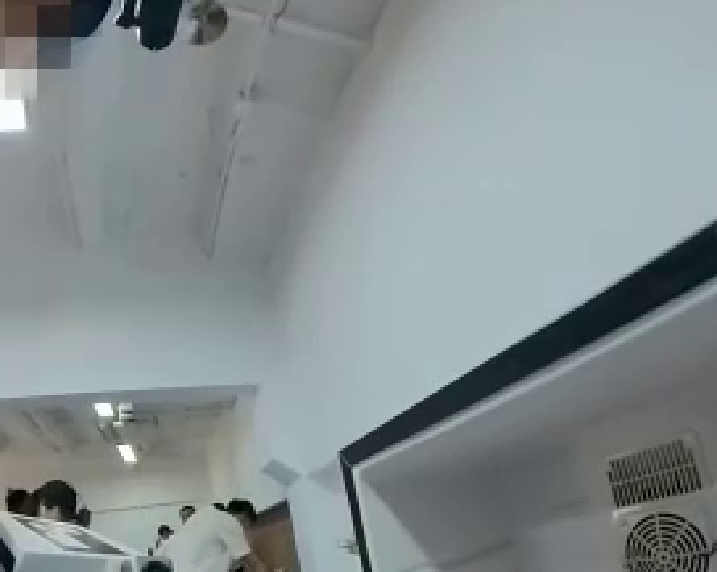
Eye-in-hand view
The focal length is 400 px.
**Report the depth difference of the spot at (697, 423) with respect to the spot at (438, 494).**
about -0.131 m

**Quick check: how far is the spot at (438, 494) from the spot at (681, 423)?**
about 0.250 m

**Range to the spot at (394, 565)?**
about 0.328 m

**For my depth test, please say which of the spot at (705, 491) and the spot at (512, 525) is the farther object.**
the spot at (512, 525)

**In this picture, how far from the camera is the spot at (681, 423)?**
about 0.266 m

